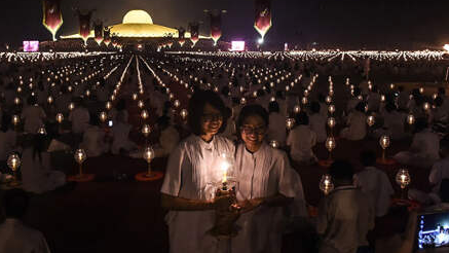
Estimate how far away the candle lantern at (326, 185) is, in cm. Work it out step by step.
Edge pixels: (326, 173), (326, 194)
Real span ≈ 26.3 cm
Span in pixels = 194 − 173 = 21 px
Focal length ≈ 420 px
Depth = focal length × real span ÷ span in pixels = 420 × 26.3 ÷ 21 = 526.0 cm
